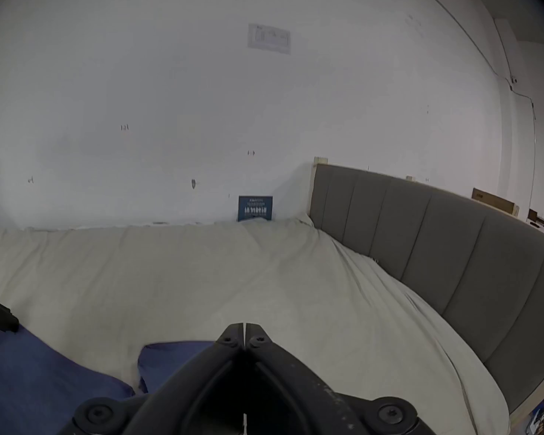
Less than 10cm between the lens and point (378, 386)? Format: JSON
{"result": false}

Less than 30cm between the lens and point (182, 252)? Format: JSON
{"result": false}

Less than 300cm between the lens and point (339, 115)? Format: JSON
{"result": true}

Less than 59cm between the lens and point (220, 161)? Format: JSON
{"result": false}

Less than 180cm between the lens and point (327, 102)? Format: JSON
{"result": true}

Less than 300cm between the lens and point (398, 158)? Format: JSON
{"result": true}

